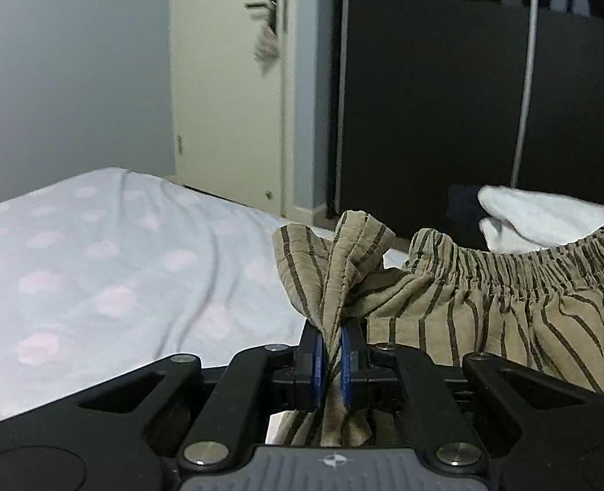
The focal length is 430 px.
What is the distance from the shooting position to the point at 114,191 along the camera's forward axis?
98.8 cm

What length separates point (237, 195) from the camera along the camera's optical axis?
7.284ft

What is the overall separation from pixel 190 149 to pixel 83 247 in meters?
1.697

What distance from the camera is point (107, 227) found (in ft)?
2.632

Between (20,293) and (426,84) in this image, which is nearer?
(20,293)

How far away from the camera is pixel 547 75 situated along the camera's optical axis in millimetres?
1181

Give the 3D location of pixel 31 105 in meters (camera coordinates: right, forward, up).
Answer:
(-1.138, 1.427, 0.553)

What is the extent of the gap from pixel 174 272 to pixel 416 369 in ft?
1.991

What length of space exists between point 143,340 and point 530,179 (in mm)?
1382

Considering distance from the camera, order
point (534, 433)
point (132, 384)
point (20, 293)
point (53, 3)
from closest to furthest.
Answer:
1. point (534, 433)
2. point (132, 384)
3. point (20, 293)
4. point (53, 3)

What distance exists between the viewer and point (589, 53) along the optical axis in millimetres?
1057

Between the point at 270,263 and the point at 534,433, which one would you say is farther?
the point at 270,263

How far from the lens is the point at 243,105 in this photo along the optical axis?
6.444 feet

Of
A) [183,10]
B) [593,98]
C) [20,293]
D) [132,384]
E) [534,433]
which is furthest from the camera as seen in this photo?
[183,10]

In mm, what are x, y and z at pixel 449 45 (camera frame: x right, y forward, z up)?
(534, 1363, 735)

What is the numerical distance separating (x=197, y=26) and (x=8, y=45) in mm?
993

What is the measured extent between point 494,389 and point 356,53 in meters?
1.759

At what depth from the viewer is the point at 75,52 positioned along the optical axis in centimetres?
152.6

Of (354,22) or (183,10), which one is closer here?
(354,22)

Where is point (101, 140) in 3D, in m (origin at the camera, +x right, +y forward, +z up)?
(-0.968, 1.822, 0.486)

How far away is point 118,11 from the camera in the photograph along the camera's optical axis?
163.4 centimetres

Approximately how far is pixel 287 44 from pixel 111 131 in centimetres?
93.6

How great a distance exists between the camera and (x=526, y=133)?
1306 millimetres
